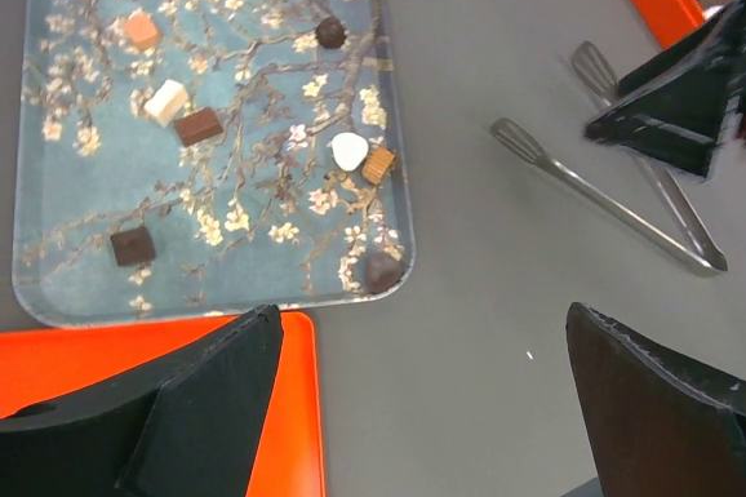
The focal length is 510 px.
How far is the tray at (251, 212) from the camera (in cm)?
42.0
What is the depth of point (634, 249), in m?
0.501
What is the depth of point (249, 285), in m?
0.415
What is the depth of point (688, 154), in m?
0.277
